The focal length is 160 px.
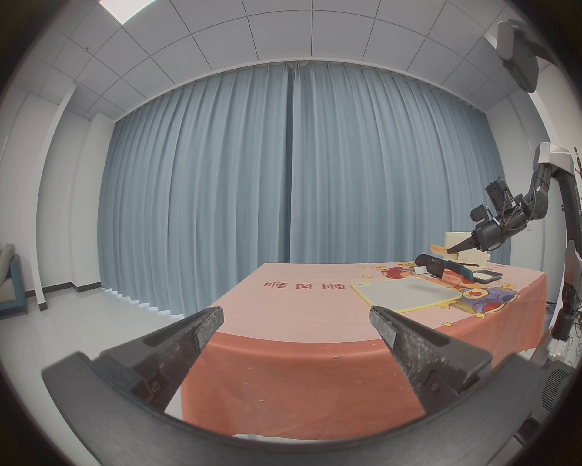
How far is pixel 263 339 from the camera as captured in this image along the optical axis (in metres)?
0.199

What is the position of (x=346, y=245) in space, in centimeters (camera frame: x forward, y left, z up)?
(121.1, -44.1, -10.5)

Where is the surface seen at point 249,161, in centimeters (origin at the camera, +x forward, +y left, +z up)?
(128.2, 35.7, 61.5)

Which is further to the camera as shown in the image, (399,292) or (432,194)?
(432,194)

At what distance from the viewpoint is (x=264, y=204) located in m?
1.255

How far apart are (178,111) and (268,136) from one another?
4.365ft

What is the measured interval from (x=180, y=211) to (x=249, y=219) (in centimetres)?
72.7

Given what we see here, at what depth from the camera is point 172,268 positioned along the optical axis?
1.337 metres

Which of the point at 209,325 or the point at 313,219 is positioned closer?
the point at 209,325

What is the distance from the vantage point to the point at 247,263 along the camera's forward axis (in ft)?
4.196

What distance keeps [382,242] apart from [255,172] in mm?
1208

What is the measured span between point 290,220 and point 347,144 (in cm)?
83.3

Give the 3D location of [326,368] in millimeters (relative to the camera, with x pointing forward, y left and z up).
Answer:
(159, -46, -175)

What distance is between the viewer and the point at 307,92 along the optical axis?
4.088 ft

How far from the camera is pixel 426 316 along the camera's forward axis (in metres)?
0.213

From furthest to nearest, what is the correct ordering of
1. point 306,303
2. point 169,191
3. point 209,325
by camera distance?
point 169,191 > point 306,303 > point 209,325

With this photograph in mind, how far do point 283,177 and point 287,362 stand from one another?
4.043 ft

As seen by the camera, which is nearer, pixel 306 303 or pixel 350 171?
pixel 306 303

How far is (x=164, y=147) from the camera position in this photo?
137.2 centimetres

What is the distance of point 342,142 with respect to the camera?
3.985ft

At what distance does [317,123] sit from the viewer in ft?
3.997

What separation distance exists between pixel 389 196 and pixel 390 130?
2.224 ft

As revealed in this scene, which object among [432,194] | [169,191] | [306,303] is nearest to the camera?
[306,303]
